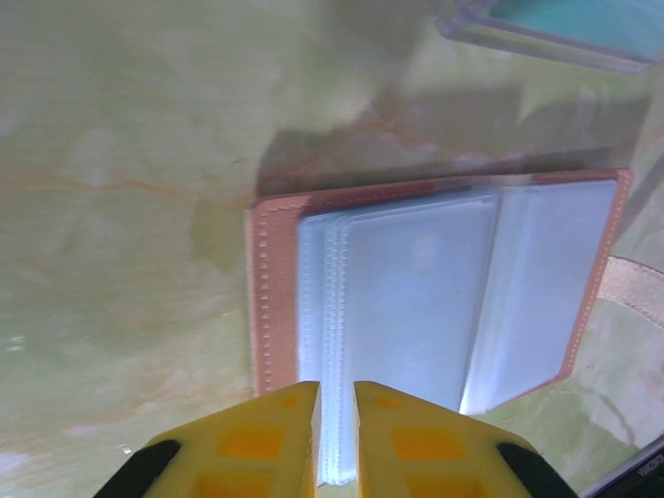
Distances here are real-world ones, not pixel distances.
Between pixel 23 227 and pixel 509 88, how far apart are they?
0.450 feet

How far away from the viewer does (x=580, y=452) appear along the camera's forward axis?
283 mm

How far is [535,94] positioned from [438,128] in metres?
0.043

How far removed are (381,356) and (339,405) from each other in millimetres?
19

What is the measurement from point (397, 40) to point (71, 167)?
0.083 m

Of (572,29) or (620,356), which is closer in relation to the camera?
(572,29)

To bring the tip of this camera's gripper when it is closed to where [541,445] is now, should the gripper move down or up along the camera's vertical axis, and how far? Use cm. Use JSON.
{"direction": "down", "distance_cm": 9.0}

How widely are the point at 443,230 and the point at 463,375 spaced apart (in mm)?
62

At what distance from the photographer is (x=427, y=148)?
12.3cm

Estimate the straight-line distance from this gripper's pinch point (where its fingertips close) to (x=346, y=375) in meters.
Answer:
0.026

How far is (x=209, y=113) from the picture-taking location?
0.089 meters

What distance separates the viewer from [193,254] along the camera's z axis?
0.324ft

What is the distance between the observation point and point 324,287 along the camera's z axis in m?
0.106

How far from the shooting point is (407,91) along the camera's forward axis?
4.42 inches

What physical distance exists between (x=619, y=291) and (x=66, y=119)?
22.1 centimetres

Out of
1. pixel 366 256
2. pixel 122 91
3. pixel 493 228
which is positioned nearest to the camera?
pixel 122 91

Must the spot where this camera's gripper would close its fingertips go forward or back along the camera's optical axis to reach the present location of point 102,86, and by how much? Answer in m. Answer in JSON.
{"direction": "back", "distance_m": 0.017}

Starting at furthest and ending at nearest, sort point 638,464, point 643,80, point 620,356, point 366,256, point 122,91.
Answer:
point 638,464, point 620,356, point 643,80, point 366,256, point 122,91

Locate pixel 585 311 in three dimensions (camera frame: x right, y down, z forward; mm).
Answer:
(113, 28, 181)

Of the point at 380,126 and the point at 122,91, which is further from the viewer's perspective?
the point at 380,126

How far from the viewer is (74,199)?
0.083 metres

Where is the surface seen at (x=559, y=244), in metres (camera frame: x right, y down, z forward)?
(0.084, -0.002, 0.149)

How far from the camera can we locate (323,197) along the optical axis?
10.5cm

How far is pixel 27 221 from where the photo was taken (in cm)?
8.0

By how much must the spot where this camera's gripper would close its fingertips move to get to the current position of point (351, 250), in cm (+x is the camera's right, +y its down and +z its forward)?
(0.4, -2.9, 1.0)

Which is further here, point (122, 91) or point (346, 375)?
point (346, 375)

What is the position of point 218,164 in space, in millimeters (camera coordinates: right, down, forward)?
(-26, -19, 94)
